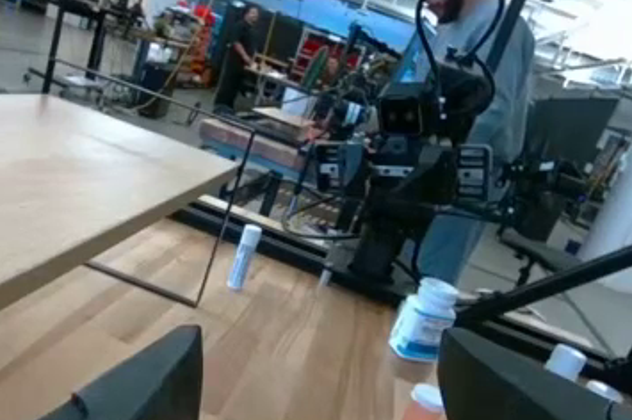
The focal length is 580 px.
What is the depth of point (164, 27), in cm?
379.6
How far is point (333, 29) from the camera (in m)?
3.91
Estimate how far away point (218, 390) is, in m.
0.44
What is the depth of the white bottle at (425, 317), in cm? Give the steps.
Actual size ≈ 9.0 cm
Opposite edges: (405, 358), (443, 282)
Size in pixels = √((443 − 405)² + (358 − 282)²) = 85 px
Depth = focal length × actual size / size in pixels = 580 × 9.0 / 85 = 61.4 cm
